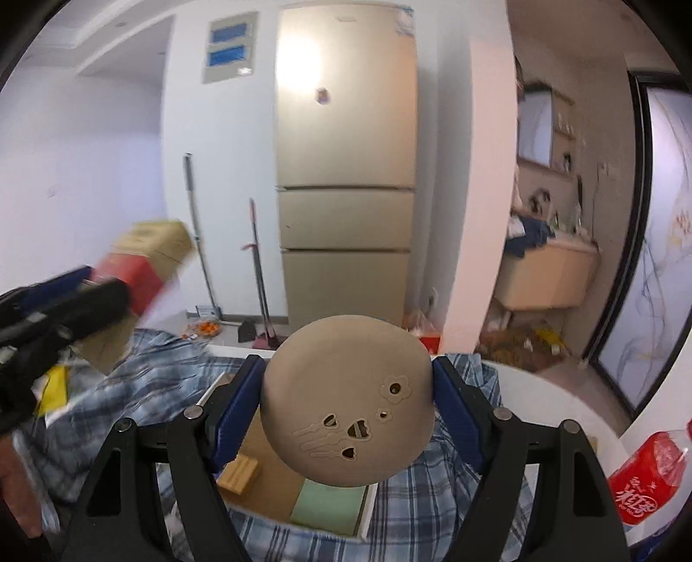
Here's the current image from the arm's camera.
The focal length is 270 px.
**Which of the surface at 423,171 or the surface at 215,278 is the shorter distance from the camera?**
surface at 423,171

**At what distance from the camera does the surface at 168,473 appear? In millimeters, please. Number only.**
224

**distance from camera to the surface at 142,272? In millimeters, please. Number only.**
101

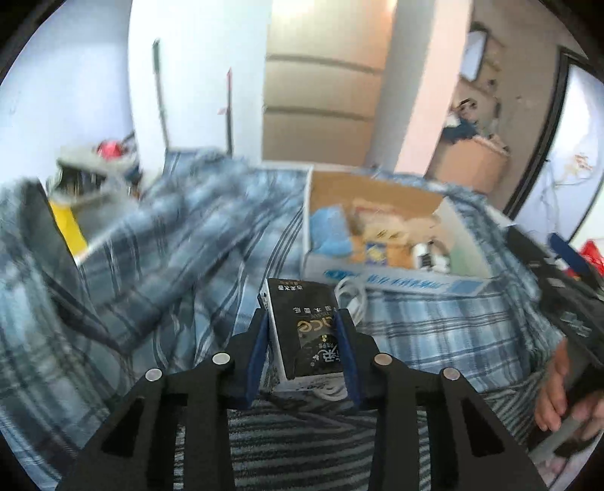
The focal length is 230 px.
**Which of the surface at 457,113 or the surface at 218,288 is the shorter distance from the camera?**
surface at 218,288

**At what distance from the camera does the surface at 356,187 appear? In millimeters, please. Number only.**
349

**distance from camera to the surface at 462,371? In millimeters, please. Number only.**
176

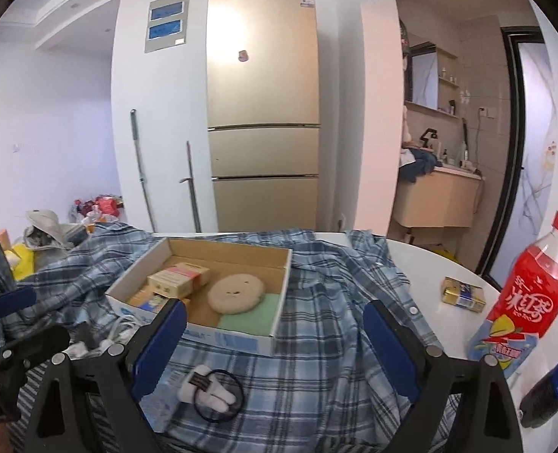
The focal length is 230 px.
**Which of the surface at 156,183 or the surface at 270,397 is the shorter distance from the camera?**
surface at 270,397

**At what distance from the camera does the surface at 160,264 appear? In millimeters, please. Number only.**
389

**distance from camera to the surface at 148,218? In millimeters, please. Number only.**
1710

